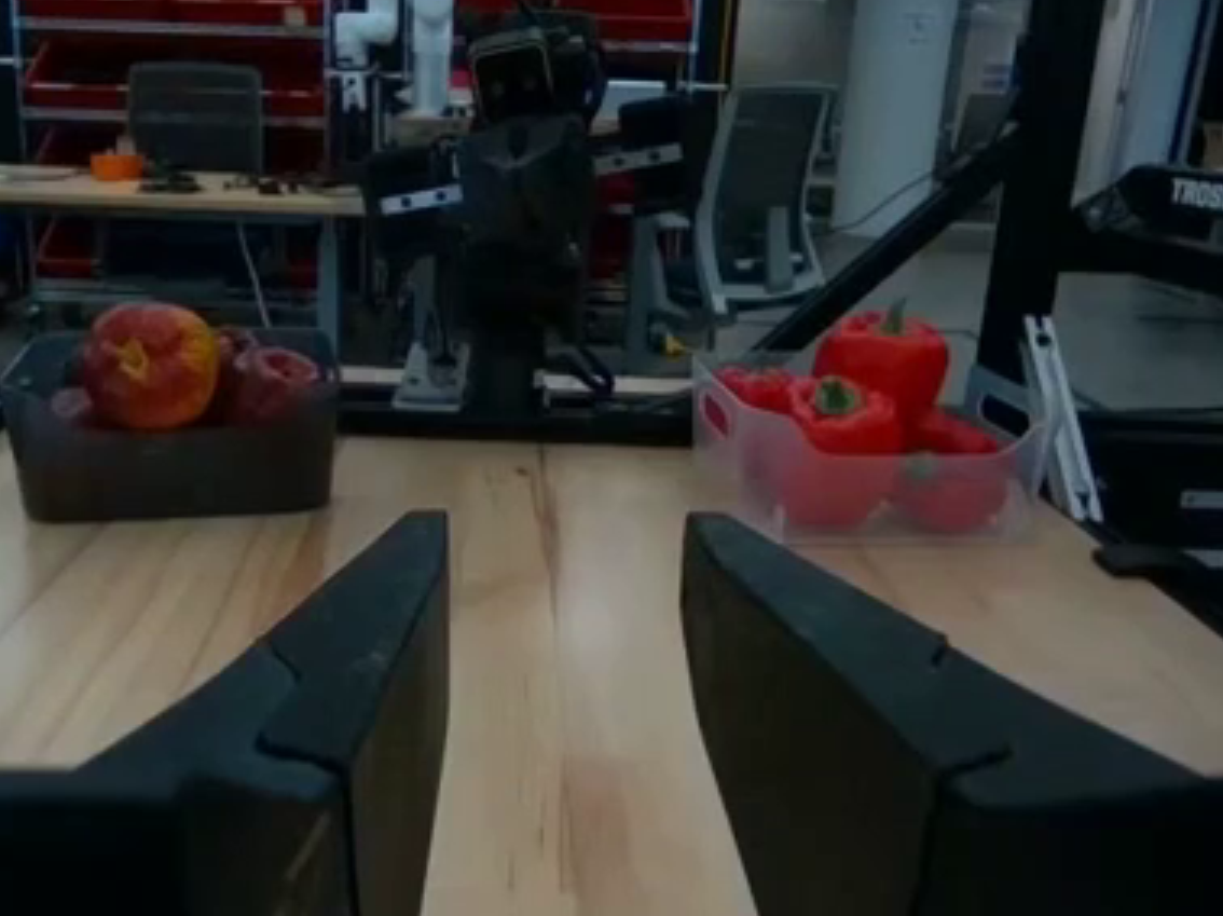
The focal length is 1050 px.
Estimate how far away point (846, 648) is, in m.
0.074
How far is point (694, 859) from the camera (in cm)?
35.6
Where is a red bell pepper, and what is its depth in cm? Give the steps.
Location: (884, 347)
Edges: (836, 327), (943, 381)
Size in the image = √((943 - 836)² + (381 - 327)²) = 120 px
Actual size ≈ 7.0 cm
Distance = focal length × actual size / size in the image = 1050 × 7.0 / 120 = 61.2 cm
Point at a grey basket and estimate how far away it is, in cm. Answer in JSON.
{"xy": [101, 474], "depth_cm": 59.1}
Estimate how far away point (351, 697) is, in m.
0.067
